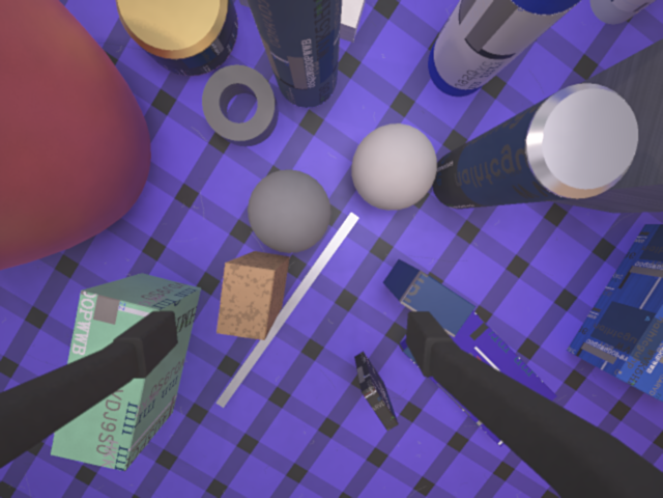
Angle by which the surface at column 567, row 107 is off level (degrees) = 0
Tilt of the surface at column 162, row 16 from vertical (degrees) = 90
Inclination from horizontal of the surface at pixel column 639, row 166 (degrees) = 90
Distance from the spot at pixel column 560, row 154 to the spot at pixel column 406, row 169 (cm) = 8.6
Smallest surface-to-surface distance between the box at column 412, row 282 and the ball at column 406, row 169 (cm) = 4.6
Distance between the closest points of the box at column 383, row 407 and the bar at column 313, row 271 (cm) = 7.6
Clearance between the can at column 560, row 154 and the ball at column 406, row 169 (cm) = 0.9
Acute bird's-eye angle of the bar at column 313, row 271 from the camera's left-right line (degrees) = 55
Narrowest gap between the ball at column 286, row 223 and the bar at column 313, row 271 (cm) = 1.8
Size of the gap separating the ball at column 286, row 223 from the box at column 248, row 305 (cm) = 0.8
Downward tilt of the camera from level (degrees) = 84
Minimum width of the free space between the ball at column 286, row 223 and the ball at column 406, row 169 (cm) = 2.4
